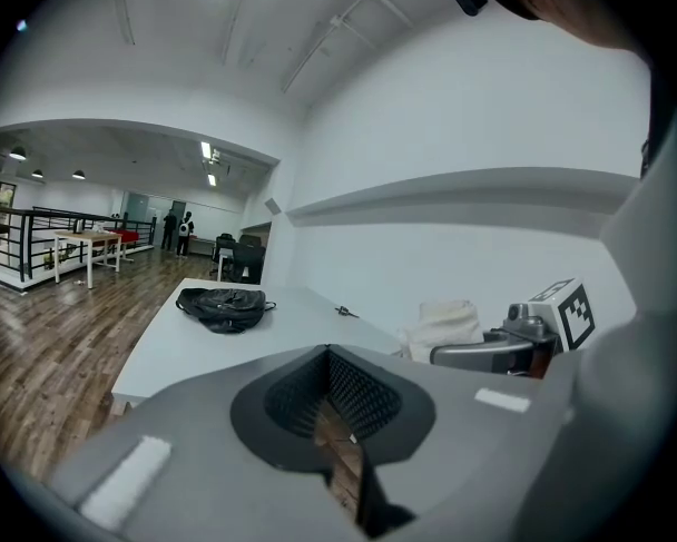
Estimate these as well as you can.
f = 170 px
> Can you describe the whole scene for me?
This is a wide, fisheye view of a bright room with white walls and a wood-look floor. A pale table in front holds a dark bag and a few other items, with part of a gripper in the foreground. Farther back there are black railings, more tables, dark chairs and people standing.
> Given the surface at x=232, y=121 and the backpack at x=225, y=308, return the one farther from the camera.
The surface at x=232, y=121.
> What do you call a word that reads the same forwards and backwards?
A word that reads the same in both directions is called a palindrome.
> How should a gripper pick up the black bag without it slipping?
Pinch a strap or a thick fold of fabric firmly and lift slowly, since the bag is soft and may sag.
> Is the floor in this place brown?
Yes, it's brown.
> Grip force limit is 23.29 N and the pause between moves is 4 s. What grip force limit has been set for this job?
The grip force limit is 23.29 N.
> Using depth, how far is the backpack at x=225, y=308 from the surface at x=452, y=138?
Around 1.08 metres.
